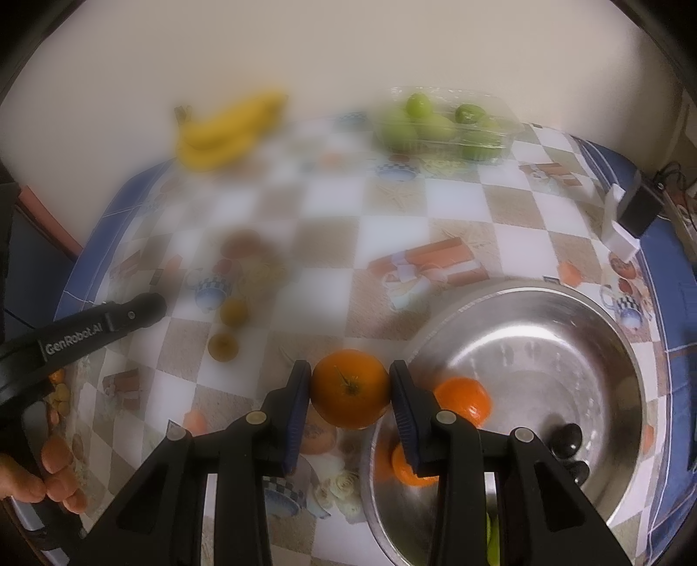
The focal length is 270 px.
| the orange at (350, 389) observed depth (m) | 0.110 |
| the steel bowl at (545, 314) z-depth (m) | 0.166 |
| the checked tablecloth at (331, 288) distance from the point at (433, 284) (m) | 0.086 |
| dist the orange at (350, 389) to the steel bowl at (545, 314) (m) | 0.165 |
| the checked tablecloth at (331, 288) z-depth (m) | 0.229 |
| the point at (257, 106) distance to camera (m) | 0.326 |
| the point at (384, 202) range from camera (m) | 0.260 |
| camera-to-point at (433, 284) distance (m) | 0.213 |
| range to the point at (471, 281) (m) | 0.207 |
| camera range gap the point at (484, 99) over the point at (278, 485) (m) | 0.109 |
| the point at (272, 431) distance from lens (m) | 0.075 |
